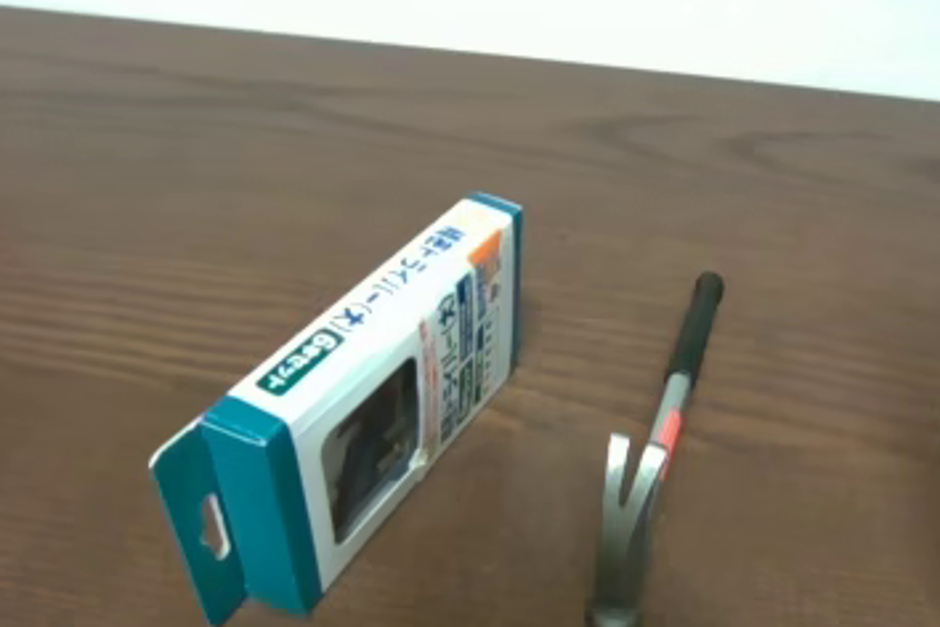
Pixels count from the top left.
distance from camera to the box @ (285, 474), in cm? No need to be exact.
22 cm
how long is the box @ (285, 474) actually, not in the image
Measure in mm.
144 mm
